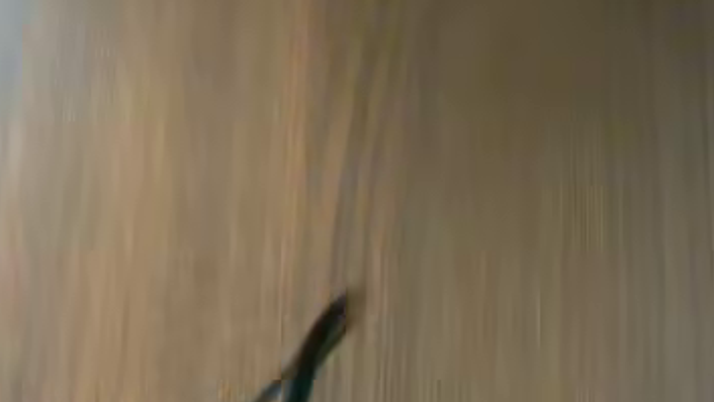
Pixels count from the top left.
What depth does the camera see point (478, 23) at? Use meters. 0.270m
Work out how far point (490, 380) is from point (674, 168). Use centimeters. 12.3cm
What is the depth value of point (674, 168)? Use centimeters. 28.8cm
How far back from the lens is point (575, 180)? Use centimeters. 27.0cm
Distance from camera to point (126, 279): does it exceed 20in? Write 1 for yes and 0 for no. 0
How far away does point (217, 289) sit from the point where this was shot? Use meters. 0.215m
